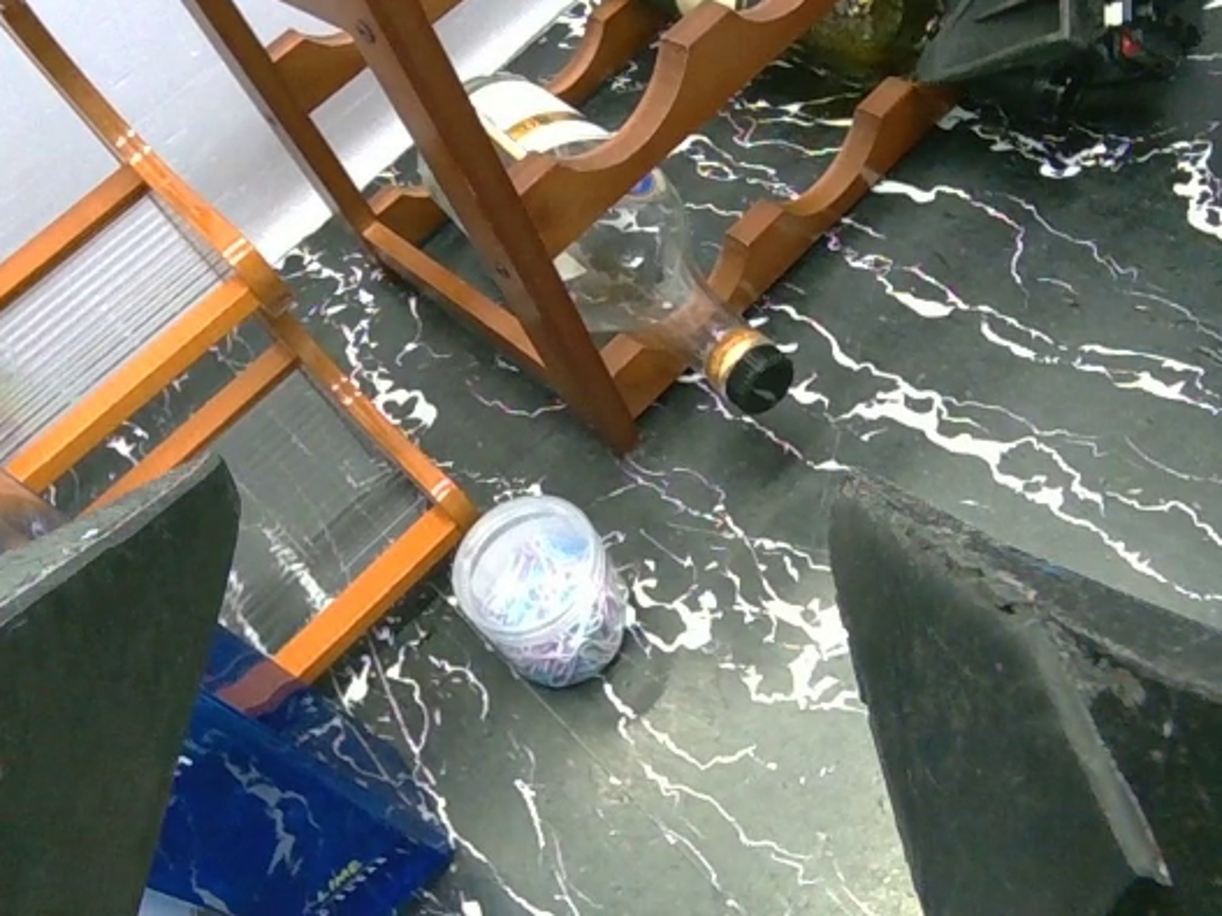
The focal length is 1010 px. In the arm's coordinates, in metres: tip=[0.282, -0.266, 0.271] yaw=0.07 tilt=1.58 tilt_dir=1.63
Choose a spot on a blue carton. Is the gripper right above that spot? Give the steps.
Blue carton: at (302, 833)
Where the gripper would land: (789, 893)
Gap right in the image ≈ -0.141 m
Gap up in the image ≈ 0.012 m
Image right, in the arm's axes = (cos(yaw), sin(yaw)) = (cos(0.07), sin(0.07)) = (0.998, 0.070)
Image up, in the arm's axes = (-sin(yaw), cos(yaw)) = (-0.070, 0.998)
Move = gap right · image right + gap up · image up = -0.141 · (0.998, 0.070) + 0.012 · (-0.070, 0.998) = (-0.142, 0.002) m
New position = tip + move = (0.282, -0.266) + (-0.142, 0.002) = (0.140, -0.264) m
Length of the move = √((-0.142)² + 0.002²) = 0.142 m
Lined up (within 0.02 m)? 0.142 ≥ 0.02, so no
